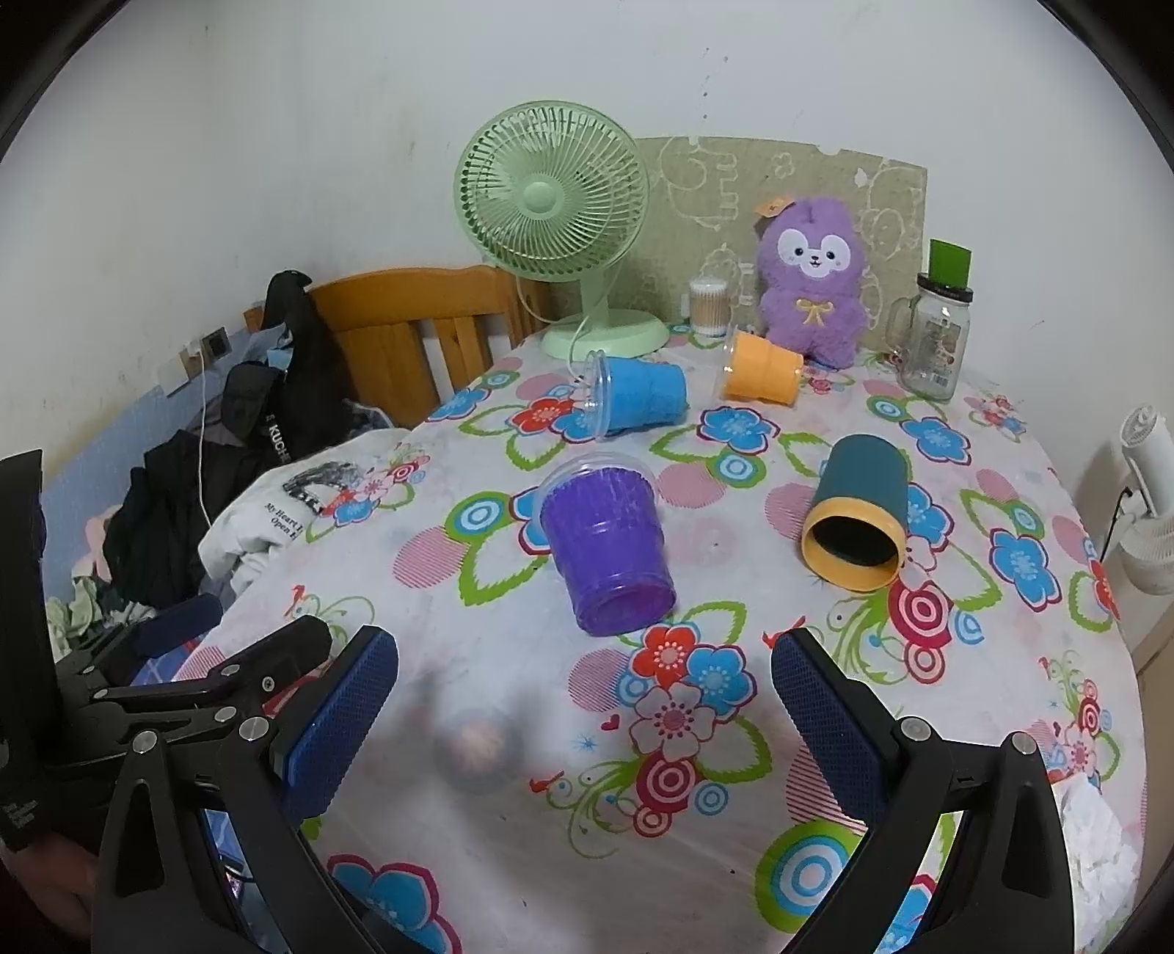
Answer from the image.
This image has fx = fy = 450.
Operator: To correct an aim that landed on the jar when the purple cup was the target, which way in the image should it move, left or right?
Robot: Left
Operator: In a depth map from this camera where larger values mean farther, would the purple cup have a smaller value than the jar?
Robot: Yes
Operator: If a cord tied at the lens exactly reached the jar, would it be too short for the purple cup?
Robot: No
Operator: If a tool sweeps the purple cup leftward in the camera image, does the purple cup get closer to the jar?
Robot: No
